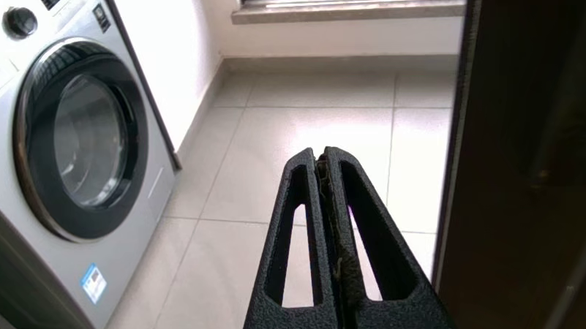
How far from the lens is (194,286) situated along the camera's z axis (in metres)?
1.347

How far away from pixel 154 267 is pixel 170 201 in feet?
0.852

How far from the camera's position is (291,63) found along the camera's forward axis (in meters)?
1.977

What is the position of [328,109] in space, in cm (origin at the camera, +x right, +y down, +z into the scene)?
(12.8, -20.8, 179.8)

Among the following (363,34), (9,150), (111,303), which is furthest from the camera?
(363,34)

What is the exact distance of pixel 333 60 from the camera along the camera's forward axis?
1.932 metres

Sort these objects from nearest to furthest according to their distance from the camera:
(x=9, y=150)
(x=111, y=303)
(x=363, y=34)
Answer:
(x=9, y=150) < (x=111, y=303) < (x=363, y=34)

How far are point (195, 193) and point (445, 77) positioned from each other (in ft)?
3.396

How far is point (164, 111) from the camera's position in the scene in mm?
1573

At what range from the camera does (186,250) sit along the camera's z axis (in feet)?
4.733

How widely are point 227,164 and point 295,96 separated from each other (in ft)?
1.356

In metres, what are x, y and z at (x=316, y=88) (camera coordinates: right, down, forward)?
(0.088, -0.303, 1.891)

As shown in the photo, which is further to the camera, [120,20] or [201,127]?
[201,127]

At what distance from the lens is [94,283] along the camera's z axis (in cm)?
119.0

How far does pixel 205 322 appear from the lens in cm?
126.9

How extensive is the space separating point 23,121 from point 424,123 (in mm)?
1248

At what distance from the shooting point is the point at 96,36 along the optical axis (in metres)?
1.147

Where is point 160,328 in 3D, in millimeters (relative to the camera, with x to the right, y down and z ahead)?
(-366, 450, 1274)

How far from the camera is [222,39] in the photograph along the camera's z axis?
1.961 metres

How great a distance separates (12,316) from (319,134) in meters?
1.097

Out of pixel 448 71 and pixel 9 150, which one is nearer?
pixel 9 150

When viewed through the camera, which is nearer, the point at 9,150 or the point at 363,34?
the point at 9,150

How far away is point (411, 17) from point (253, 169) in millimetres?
798
